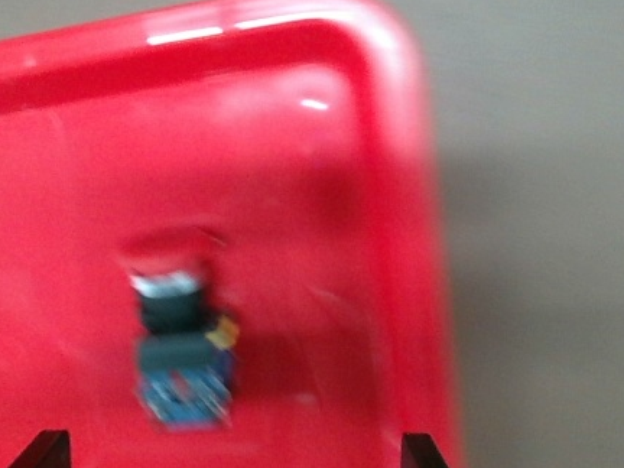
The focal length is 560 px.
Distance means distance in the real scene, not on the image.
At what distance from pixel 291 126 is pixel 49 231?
11.6 cm

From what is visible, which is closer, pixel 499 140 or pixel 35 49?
pixel 35 49

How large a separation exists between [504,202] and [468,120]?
0.120ft

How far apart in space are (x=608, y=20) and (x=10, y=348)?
11.33 inches

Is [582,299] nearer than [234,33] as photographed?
No

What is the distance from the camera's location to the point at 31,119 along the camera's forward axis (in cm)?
22.9

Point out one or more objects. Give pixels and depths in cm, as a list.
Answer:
- red-capped button (179,344): 21.9 cm

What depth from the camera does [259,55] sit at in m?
0.213

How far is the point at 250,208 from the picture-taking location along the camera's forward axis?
0.234 m

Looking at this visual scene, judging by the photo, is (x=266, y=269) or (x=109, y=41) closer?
(x=109, y=41)

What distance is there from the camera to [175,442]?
25.9 centimetres

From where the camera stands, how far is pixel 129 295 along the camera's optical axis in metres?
0.244

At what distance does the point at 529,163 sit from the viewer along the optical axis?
0.229 metres

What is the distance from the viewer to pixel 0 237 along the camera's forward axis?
0.789ft

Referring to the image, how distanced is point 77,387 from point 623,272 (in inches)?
9.62

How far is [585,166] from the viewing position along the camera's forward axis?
228 millimetres

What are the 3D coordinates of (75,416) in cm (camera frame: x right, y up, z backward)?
(-11.2, -8.7, -25.8)

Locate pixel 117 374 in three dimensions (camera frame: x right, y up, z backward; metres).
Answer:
(-0.090, -0.065, -0.253)
